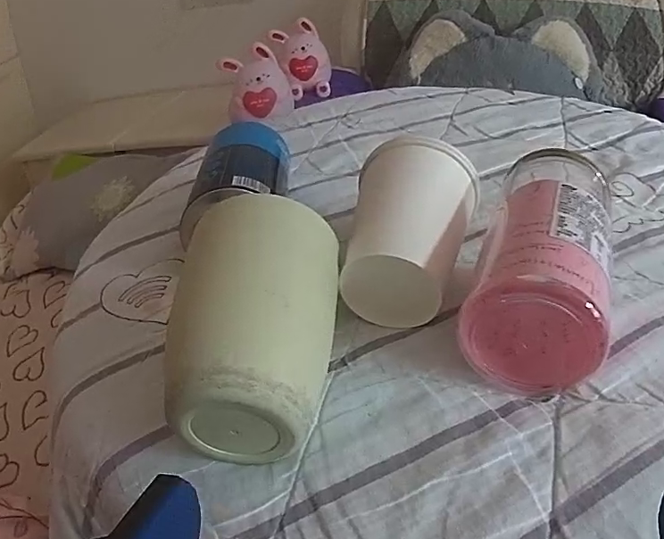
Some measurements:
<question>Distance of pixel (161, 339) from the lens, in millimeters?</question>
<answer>roughly 308 mm</answer>
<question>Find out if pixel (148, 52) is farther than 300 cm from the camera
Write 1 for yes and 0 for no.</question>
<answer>0</answer>
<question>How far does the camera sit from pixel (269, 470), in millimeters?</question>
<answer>roughly 226 mm</answer>
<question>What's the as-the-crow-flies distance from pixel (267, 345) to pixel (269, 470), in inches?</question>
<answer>roughly 2.3 in</answer>
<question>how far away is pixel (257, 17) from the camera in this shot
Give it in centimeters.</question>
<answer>roughly 149.1 cm</answer>
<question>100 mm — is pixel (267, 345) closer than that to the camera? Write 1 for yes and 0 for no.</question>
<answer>0</answer>
